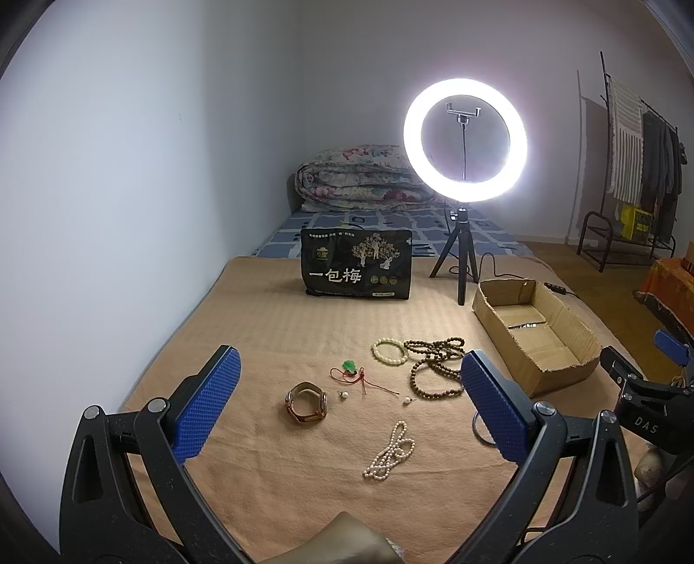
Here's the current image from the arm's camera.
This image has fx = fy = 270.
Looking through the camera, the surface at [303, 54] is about 1.272 meters away.
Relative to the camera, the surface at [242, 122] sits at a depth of 0.712 meters.
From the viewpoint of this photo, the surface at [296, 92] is 1.235 meters away.
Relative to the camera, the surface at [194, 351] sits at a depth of 0.412 meters.
